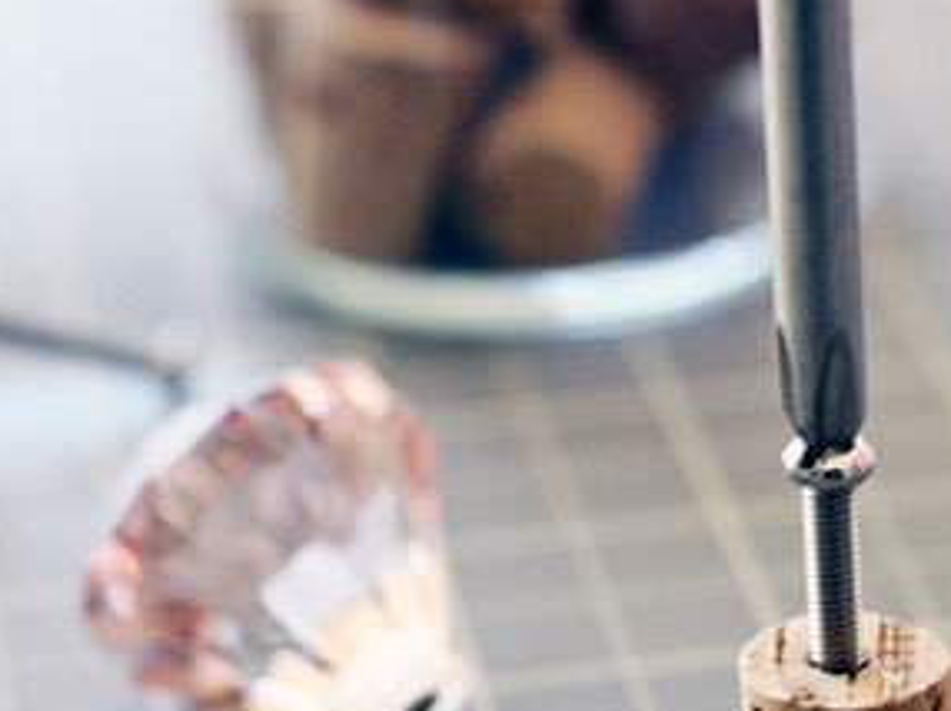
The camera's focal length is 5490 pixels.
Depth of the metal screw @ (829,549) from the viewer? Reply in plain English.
Looking through the camera, the metal screw @ (829,549) is about 47.2 cm away.
